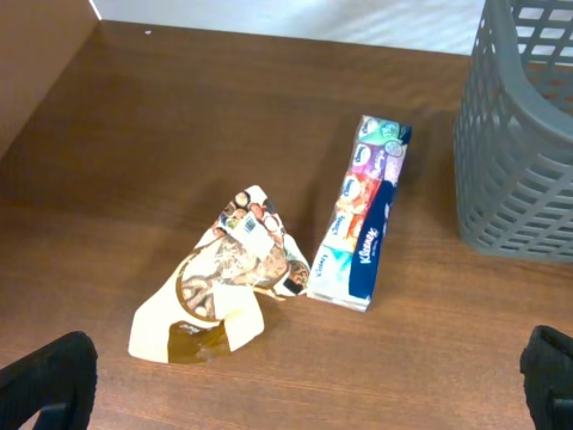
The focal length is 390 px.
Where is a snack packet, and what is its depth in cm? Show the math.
Pixel: (197, 320)
Edges: (168, 362), (283, 227)
Size in pixels = sqrt((283 - 168)^2 + (362 - 227)^2) = 177 px
True size ≈ 19.3 cm
Depth = focal length * true size / size in pixels = 390 * 19.3 / 177 = 42.5 cm
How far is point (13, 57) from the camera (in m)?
0.586
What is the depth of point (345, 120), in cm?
62.0
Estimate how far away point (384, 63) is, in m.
0.683
